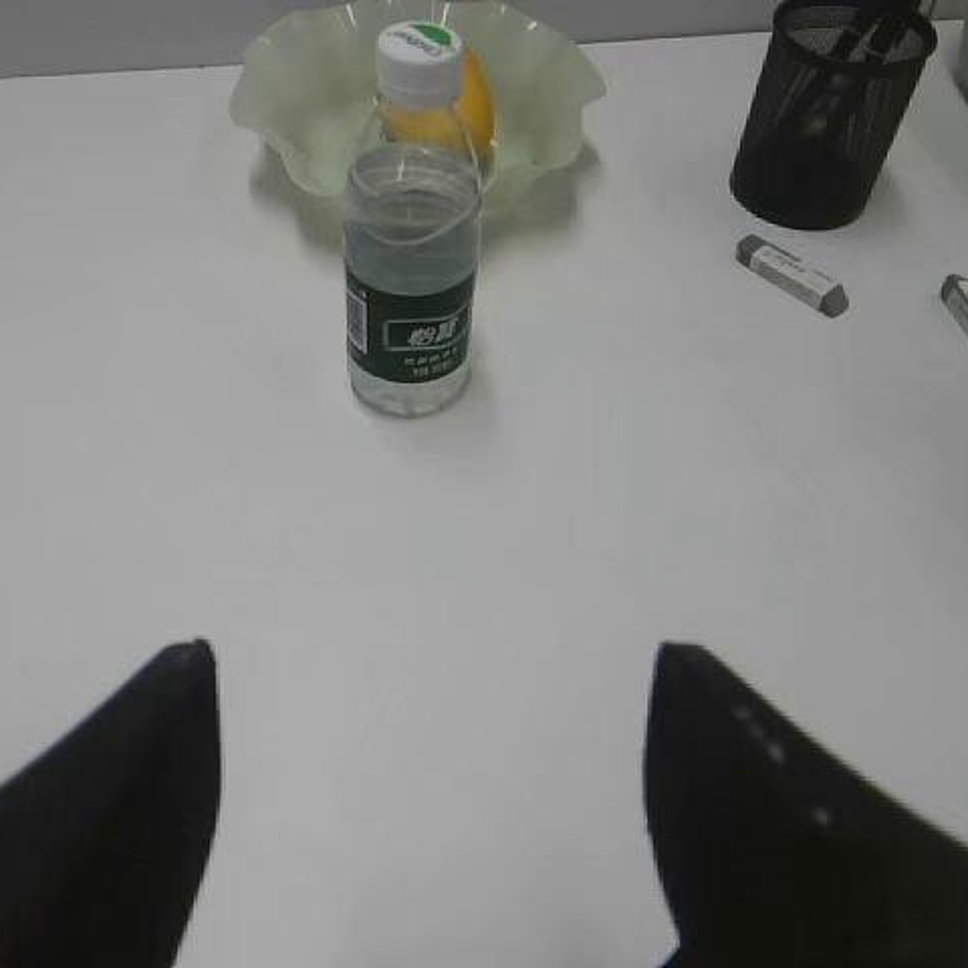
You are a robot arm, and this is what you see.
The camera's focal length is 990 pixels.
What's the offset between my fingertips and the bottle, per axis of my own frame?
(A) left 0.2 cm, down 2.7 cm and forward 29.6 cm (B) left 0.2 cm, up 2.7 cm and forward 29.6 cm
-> B
